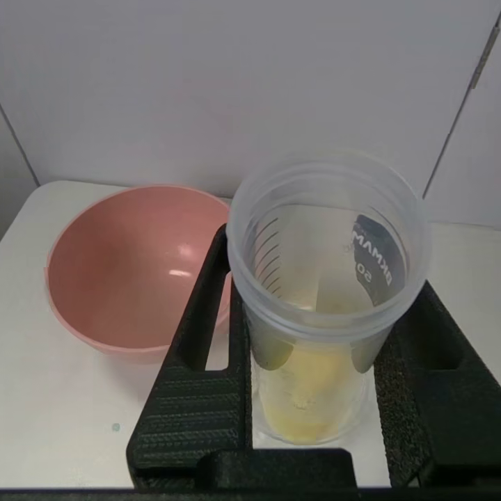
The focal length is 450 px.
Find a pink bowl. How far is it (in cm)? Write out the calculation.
Position in the image: (127, 255)
Edge pixels: (88, 343), (162, 185)
Span in the image = √((162 - 88)² + (343 - 185)²) = 174 px
Real span ≈ 13.7 cm
Distance = focal length · real span / span in the image = 450 · 13.7 / 174 = 35.4 cm
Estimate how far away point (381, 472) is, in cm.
32.1
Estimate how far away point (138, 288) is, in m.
0.389
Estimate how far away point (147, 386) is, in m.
0.355
